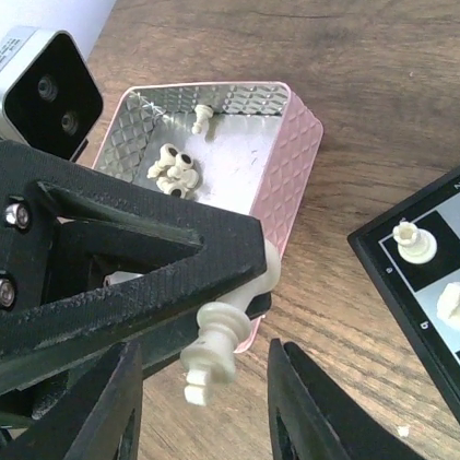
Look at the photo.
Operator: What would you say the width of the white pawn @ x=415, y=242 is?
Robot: Approx. 1.7 cm.
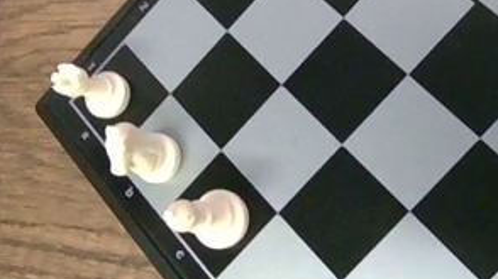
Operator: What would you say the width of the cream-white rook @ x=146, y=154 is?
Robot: Approx. 1.5 cm.
